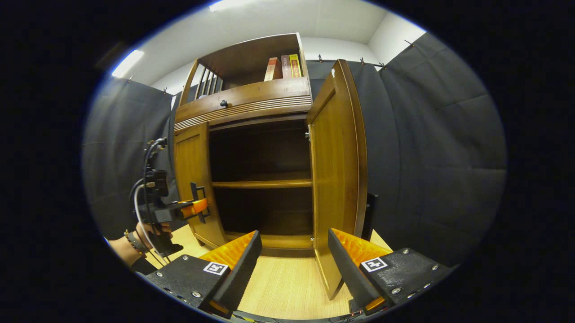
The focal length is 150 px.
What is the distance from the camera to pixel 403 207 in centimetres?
85.4

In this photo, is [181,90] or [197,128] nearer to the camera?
[197,128]

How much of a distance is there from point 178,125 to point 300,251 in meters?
0.872

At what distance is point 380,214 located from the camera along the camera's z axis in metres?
0.924

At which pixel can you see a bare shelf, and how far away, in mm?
(263, 184), 470 mm

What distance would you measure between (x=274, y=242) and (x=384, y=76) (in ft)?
5.213

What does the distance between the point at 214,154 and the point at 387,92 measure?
1.443 m

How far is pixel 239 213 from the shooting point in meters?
0.874

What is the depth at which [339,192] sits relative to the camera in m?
0.193

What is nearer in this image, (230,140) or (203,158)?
(203,158)

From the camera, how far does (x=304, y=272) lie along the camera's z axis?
410 mm

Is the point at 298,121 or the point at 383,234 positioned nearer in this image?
the point at 298,121

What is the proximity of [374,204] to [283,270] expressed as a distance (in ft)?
1.712

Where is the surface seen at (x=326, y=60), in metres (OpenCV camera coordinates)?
(0.339, -1.052, 0.918)

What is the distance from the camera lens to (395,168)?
881 mm

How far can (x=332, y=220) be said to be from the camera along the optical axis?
232 mm

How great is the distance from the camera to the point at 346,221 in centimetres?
15.9

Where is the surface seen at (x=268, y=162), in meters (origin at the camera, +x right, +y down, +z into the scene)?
(-0.119, -0.017, 0.843)

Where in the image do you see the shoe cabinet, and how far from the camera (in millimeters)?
(251, 101), 442 millimeters
